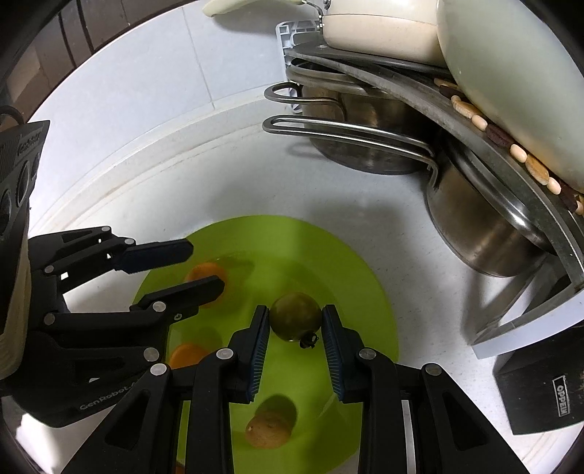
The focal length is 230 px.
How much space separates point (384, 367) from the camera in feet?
0.22

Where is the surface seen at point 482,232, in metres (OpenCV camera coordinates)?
(0.149, -0.015, 0.134)

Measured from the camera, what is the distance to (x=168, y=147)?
29.9 centimetres

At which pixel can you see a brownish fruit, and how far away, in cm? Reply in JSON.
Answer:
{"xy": [268, 430], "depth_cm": 10.0}

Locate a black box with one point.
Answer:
[544, 390]

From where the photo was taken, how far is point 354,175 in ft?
0.79

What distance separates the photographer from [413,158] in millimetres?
161

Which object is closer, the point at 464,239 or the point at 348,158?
the point at 464,239

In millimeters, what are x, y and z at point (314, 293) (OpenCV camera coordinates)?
(14, 32, 168)

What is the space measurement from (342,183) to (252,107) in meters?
0.21

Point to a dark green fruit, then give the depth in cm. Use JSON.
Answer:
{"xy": [296, 315], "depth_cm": 11.0}

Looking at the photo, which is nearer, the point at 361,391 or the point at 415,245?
the point at 361,391

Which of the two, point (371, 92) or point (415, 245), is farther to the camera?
point (415, 245)

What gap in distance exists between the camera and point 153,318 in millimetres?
85

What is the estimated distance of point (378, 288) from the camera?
0.486 ft

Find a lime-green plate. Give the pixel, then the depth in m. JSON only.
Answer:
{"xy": [350, 270], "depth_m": 0.161}

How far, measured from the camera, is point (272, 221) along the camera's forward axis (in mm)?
192

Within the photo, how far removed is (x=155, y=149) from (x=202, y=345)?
320mm

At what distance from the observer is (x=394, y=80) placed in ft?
0.36

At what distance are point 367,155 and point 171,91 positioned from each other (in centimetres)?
30.2

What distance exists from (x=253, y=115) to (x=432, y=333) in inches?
14.84
